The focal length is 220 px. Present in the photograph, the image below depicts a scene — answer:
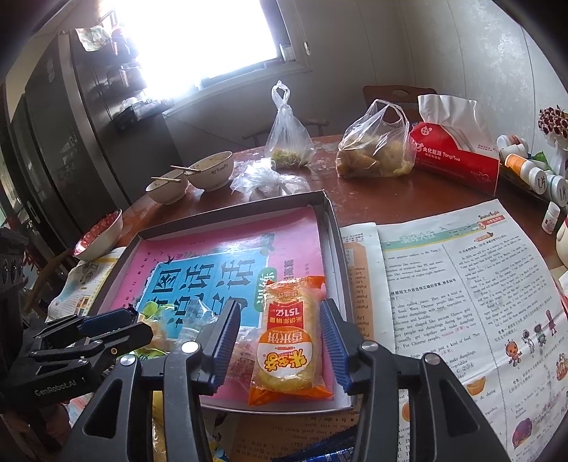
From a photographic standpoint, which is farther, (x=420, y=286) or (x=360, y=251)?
(x=360, y=251)

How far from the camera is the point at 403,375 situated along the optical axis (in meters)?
0.063

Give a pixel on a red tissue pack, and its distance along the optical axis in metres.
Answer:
(458, 156), 0.243 metres

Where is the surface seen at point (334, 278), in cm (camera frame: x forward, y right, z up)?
(18.6, 4.7, -2.6)

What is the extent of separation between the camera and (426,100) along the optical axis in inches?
10.00

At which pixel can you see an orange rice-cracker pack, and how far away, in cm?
(288,338), 13.4 cm

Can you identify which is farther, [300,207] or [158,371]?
[300,207]

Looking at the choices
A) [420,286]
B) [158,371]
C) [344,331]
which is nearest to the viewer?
[158,371]

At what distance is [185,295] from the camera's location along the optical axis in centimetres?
21.9

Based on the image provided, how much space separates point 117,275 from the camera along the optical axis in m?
0.255

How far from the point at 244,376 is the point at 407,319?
136 millimetres

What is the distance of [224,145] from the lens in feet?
3.935

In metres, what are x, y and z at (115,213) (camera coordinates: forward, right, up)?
(0.442, -0.434, 0.093)

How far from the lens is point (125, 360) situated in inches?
2.37

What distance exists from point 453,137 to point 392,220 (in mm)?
212

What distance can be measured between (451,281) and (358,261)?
10.2 cm

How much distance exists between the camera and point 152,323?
165 millimetres

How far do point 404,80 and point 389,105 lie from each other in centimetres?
104.8

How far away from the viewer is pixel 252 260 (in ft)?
0.774
